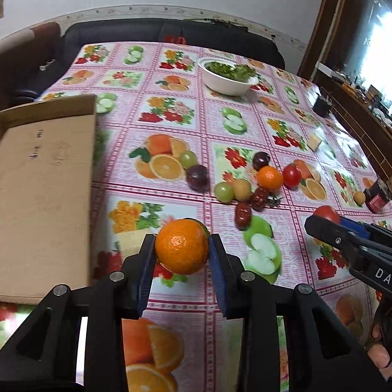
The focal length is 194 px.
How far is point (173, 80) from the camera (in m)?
0.412
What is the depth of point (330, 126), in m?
0.432
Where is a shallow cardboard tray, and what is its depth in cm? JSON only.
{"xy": [25, 197], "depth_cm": 17.6}
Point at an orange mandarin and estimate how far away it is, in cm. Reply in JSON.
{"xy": [182, 247], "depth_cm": 10.1}
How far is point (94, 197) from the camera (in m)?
0.204
